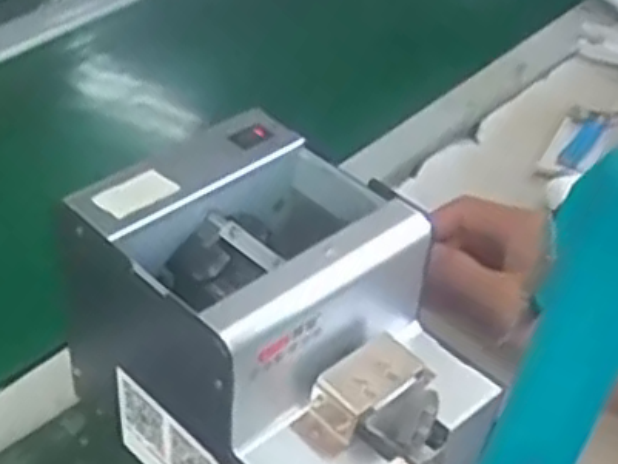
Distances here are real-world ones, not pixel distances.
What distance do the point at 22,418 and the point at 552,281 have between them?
1.043 ft

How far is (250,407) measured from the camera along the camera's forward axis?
1.393ft

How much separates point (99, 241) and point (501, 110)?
0.453 metres

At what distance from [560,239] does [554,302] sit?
0.026 metres

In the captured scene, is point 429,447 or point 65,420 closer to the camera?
point 429,447

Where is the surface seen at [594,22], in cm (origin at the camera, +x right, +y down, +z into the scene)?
(25.0, -18.4, 89.5)

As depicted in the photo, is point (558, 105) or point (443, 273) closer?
point (443, 273)

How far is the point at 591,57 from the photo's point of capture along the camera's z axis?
855mm

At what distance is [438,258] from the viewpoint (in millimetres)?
569

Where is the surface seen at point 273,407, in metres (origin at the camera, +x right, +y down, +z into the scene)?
(-0.016, 0.078, 0.431)

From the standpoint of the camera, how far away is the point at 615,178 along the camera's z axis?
12.33 inches

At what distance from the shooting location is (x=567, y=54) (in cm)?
85.4

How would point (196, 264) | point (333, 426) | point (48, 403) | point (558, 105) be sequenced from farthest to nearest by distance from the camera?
point (558, 105) > point (48, 403) > point (196, 264) > point (333, 426)

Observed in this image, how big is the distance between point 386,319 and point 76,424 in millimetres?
176

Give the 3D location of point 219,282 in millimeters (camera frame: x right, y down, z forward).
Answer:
(-46, 26, 494)

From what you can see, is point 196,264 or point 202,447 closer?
point 202,447

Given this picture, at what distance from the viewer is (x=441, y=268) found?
56.8 cm

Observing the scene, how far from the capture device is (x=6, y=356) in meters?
0.981

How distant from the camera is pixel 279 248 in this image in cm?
51.4

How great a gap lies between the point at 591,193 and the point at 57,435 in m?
0.318

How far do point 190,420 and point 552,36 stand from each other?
56.0 centimetres

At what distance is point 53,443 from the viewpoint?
1.666 feet

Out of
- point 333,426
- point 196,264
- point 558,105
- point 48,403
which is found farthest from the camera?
point 558,105
